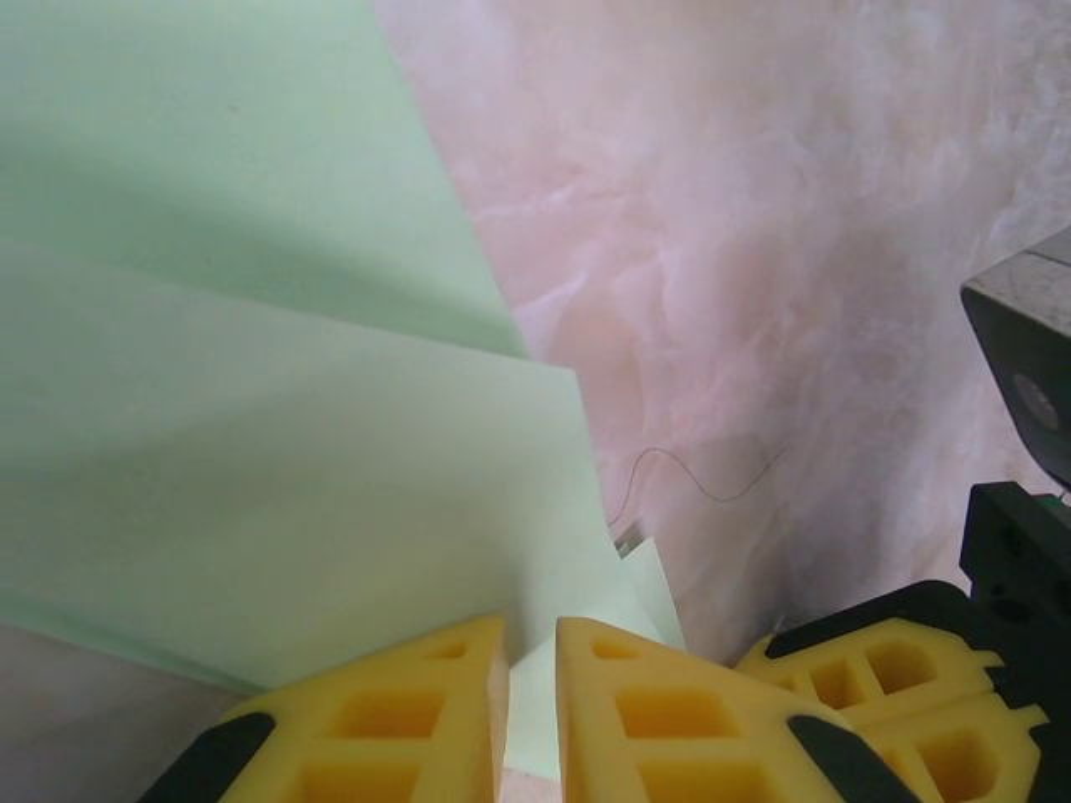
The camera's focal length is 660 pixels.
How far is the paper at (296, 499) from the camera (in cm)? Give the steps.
Physical size ≈ 4.1 cm
Opposite edges: (255, 685), (337, 322)
Size in the image = √((337 - 255)² + (685 - 322)²) = 372 px
Depth = focal length × physical size / size in the image = 660 × 4.1 / 372 = 7.3 cm
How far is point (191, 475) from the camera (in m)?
0.066
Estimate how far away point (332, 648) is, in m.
0.077
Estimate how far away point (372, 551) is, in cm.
7.9
